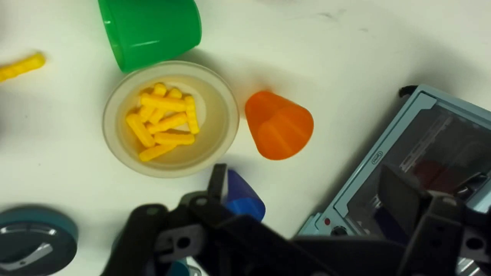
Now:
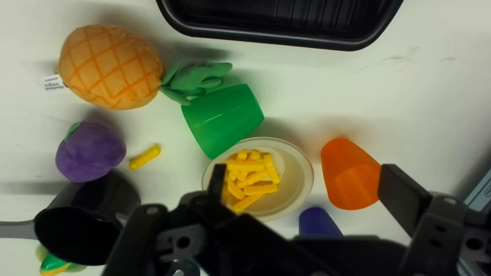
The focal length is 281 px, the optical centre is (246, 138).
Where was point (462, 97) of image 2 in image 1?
[366, 71]
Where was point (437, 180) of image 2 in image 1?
[335, 152]
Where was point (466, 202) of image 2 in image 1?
[358, 170]
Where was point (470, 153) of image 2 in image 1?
[363, 128]
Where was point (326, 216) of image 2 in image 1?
[240, 178]
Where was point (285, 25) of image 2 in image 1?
out of view
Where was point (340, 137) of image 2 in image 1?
[266, 90]
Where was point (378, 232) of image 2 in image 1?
[281, 203]
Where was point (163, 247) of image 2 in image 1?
on the gripper
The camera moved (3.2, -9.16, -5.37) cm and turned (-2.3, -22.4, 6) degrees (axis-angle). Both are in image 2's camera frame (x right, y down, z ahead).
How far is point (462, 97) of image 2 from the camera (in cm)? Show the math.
In image 1: (366, 71)
Lens distortion: small
Corrected for the turn = (366, 71) rotated by (2.3, 22.4, -6) degrees = (523, 13)
Parallax in y = 13 - 97 = -84 px
Pixels from centre = 13 - 138 = -125 px
Depth = (focal length * move down - pixels from centre * move ahead) / parallax = (281 * (-9.16) - (-125) * (-5.37)) / (-84) = (-2573.96 - 671.25) / (-84) = -3245.21 / (-84) = 38.6 cm
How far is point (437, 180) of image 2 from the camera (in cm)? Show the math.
In image 1: (335, 152)
Lens distortion: small
Corrected for the turn = (335, 152) rotated by (2.3, 22.4, -6) degrees = (482, 124)
Parallax in y = 124 - 180 = -56 px
Pixels from centre = 124 - 138 = -14 px
Depth = (focal length * move down - pixels from centre * move ahead) / parallax = (281 * (-9.16) - (-14) * (-5.37)) / (-56) = (-2573.96 - 75.18) / (-56) = -2649.14 / (-56) = 47.3 cm
